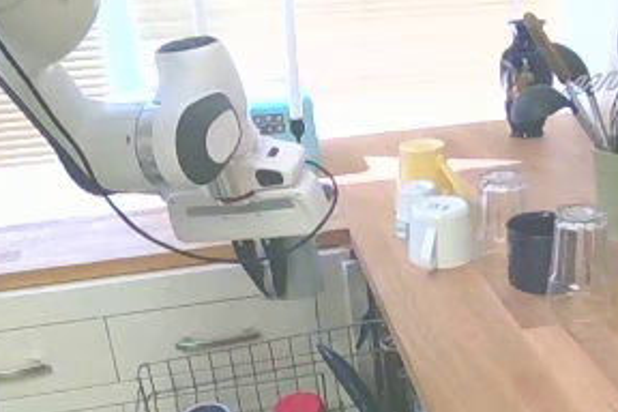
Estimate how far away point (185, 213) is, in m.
1.04
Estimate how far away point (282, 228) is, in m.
1.03
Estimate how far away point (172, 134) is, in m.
0.84
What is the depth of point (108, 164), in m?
0.87
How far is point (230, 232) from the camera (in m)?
1.04
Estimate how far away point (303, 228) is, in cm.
102.0
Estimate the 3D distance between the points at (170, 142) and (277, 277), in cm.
29.0
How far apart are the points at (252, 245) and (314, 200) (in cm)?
12.0
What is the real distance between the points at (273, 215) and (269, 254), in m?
0.07
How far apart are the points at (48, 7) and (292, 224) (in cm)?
41.7
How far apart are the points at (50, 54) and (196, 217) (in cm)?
36.0
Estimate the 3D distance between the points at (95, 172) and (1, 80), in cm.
13.8
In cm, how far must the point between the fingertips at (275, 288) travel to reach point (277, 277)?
3.1
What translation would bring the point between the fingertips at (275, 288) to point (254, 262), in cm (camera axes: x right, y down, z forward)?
-2.2, -3.4, -3.5
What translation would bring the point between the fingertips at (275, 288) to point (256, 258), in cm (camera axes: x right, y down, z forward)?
-1.9, -4.0, -3.9
